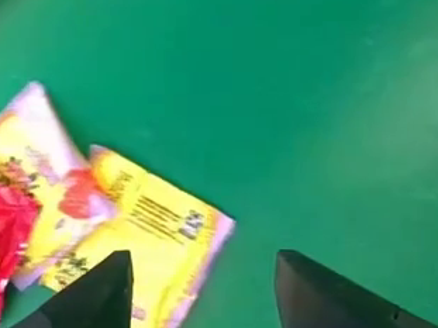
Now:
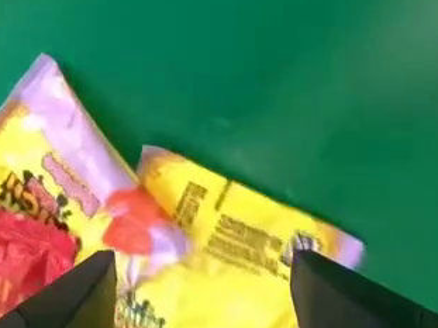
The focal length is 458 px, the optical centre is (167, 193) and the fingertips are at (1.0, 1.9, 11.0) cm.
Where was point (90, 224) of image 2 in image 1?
[51, 195]
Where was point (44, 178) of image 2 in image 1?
[22, 161]
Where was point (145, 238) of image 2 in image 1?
[87, 207]
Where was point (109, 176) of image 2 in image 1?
[67, 163]
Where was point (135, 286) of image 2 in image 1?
[76, 244]
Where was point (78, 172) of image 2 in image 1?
[47, 159]
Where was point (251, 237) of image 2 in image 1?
[160, 211]
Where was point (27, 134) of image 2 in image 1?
[15, 132]
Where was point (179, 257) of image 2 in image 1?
[108, 222]
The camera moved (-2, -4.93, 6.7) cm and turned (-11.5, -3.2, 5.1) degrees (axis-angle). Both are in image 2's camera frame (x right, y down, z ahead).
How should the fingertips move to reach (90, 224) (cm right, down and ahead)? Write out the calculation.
Same point in image 1: (51, 195)
Lens distortion: small
Without the rotation = (51, 195) rotated by (11.5, 3.2, -5.1) degrees = (73, 112)
Parallax in y = 112 − 224 = -112 px
Pixels from centre = 112 − 193 = -81 px
Depth = (focal length × move down − pixels from centre × move ahead) ÷ parallax = (458 × (-4.93) − (-81) × 6.7) ÷ (-112) = (-2257.94 − (-542.7)) ÷ (-112) = -1715.24 ÷ (-112) = 15.3 cm
Right of the camera = (x − centre x) × depth ÷ focal length = (90 − 167) × 15.3 ÷ 458 = -2.6 cm
Down from the camera = (y − centre y) × depth ÷ focal length = (224 − 193) × 15.3 ÷ 458 = 1.0 cm
From the fingertips = (right, down, depth) − fingertips = (-2.6, 1.0, 15.3) − (1.0, 1.9, 11.0) = (-3.6, -0.9, 4.3) cm
Is that point where the fingertips would close? no
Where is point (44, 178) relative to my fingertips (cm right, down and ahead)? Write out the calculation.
Same point in image 1: (22, 161)
Lens distortion: small
Without the rotation = (22, 161) rotated by (11.5, 3.2, -5.1) degrees = (39, 80)
Parallax in y = 80 − 178 = -98 px
Pixels from centre = 80 − 193 = -113 px
Depth = (focal length × move down − pixels from centre × move ahead) ÷ parallax = (458 × (-4.93) − (-113) × 6.7) ÷ (-98) = (-2257.94 − (-757.1)) ÷ (-98) = -1500.84 ÷ (-98) = 15.3 cm
Right of the camera = (x − centre x) × depth ÷ focal length = (44 − 167) × 15.3 ÷ 458 = -4.1 cm
Down from the camera = (y − centre y) × depth ÷ focal length = (178 − 193) × 15.3 ÷ 458 = -0.5 cm
From the fingertips = (right, down, depth) − fingertips = (-4.1, -0.5, 15.3) − (1.0, 1.9, 11.0) = (-5.1, -2.4, 4.3) cm
Is that point where the fingertips would close? no
